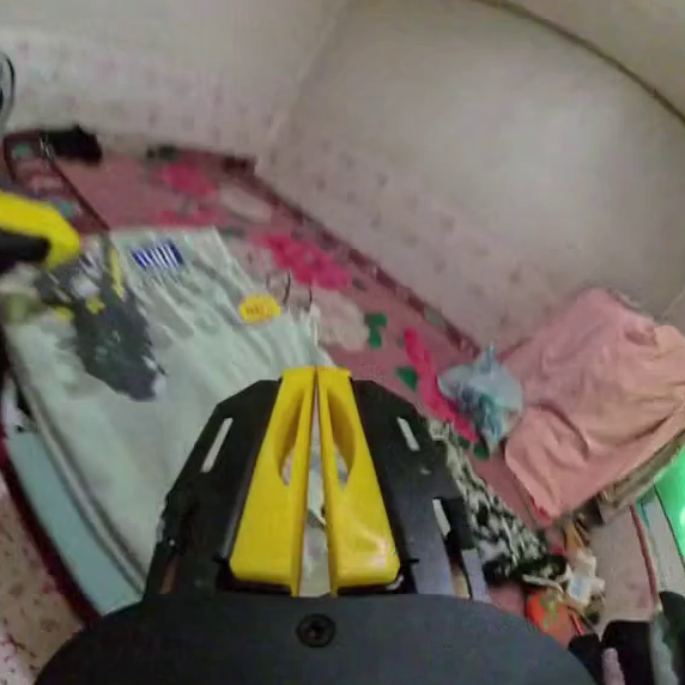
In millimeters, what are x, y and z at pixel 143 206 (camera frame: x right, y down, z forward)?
(-791, -569, 1161)

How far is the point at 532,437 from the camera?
115.4cm

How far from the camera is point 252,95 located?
78.54 inches

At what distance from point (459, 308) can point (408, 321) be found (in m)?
0.545

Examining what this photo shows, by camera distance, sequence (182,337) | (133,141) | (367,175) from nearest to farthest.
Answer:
(182,337) < (133,141) < (367,175)

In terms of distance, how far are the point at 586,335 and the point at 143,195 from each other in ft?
6.823

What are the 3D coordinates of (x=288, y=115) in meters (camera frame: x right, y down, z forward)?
(-0.392, -1.811, 2.337)

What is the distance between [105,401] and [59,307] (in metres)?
0.087

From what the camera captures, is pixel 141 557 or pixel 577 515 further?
pixel 577 515

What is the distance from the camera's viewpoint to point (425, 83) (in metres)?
1.871

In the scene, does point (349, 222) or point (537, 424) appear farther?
point (349, 222)

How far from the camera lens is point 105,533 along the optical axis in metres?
0.130

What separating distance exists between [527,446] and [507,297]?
106.7 cm

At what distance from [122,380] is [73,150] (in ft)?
5.965

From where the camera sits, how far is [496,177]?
1.825 meters

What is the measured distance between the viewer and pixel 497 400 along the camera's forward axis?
3.879ft

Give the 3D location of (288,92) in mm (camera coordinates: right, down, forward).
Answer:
(-371, -1925, 2186)

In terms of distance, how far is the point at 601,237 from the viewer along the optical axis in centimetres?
162.8

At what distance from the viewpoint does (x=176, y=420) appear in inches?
7.50

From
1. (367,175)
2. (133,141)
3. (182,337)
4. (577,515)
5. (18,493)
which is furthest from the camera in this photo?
(367,175)

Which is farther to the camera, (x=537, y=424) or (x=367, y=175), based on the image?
(x=367, y=175)

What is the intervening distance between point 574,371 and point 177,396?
1457mm

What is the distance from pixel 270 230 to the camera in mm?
1654
